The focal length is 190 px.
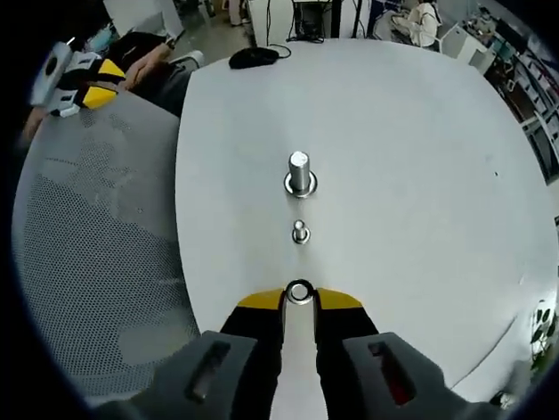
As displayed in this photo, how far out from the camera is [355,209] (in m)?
0.208

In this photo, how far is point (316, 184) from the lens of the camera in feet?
0.683

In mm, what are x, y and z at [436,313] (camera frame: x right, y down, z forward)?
(201, 137, 152)

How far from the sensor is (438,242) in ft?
0.586

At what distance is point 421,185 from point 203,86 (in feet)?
1.489

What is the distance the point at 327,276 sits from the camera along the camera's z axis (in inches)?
7.55

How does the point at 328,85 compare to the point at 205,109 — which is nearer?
the point at 328,85

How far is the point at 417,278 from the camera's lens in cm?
17.2

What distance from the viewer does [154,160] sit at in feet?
0.883

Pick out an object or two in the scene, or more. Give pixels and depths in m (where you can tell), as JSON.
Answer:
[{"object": "thin stud", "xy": [300, 230], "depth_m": 0.193}, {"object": "washer", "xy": [300, 293]}]

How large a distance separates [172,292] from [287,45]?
22.53 inches

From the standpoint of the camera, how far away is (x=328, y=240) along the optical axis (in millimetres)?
203

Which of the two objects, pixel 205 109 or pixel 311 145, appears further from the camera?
pixel 205 109

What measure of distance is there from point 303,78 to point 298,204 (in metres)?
0.251

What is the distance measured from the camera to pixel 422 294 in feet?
0.540

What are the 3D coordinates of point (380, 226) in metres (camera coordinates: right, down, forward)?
(0.118, 0.020, 0.198)

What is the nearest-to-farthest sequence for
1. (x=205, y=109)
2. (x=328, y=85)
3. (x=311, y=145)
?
(x=311, y=145), (x=328, y=85), (x=205, y=109)

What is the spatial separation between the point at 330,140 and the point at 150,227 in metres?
0.300
